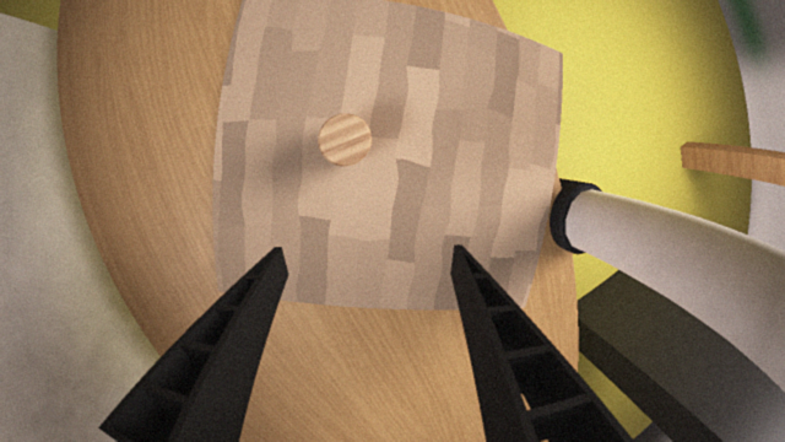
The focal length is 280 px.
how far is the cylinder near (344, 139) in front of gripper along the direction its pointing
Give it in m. 0.104 m
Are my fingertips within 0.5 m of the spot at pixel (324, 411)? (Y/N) Y
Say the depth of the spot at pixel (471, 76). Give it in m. 0.255 m
